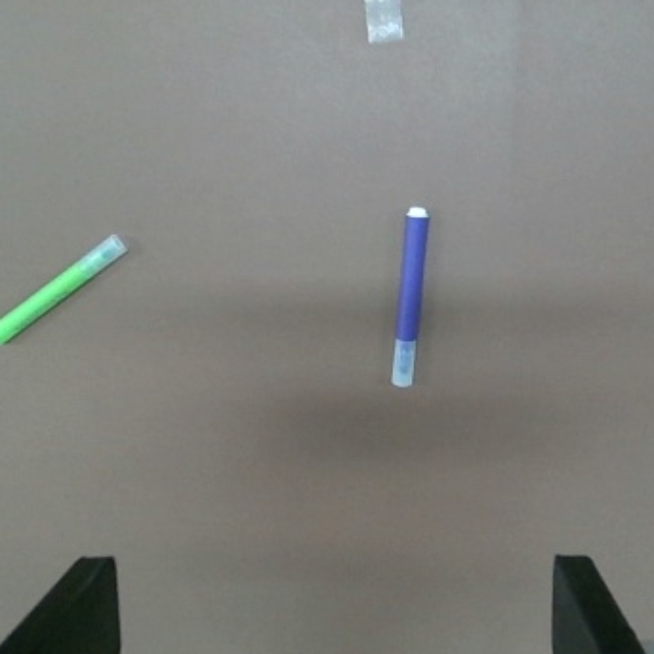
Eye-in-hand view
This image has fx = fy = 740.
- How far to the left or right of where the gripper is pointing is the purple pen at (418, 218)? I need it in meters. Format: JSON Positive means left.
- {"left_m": -0.034}
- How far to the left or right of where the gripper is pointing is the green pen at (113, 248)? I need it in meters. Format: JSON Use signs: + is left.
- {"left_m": 0.191}
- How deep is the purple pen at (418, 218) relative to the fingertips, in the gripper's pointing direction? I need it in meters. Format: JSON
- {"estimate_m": 0.368}
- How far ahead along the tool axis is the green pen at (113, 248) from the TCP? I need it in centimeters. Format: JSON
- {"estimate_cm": 38.9}
